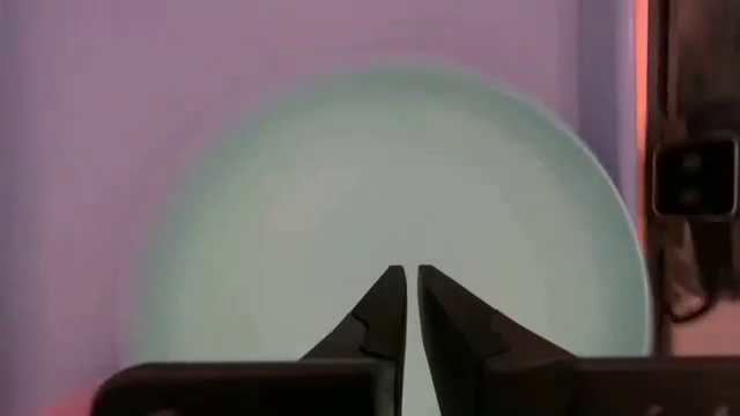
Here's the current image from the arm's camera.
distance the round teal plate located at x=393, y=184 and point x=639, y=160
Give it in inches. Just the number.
5.6
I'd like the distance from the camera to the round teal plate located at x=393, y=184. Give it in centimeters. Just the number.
22.6
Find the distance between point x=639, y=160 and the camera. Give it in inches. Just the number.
8.4
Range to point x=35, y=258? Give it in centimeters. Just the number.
20.6
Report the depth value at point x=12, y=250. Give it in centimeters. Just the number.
20.3
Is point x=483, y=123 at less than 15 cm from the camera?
nope
